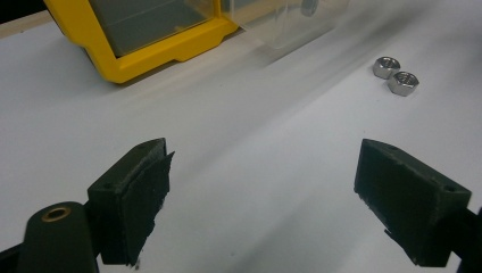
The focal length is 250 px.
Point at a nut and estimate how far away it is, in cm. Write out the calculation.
Pixel: (387, 65)
Opposite edges: (386, 57), (386, 79)
Size in pixels = 79 - 57 = 22 px
True size ≈ 2.4 cm
Distance from the camera = focal length * true size / size in pixels = 250 * 2.4 / 22 = 27.3 cm
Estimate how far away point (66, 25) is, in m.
0.189
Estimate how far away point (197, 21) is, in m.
0.265
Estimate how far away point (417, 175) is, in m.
0.071
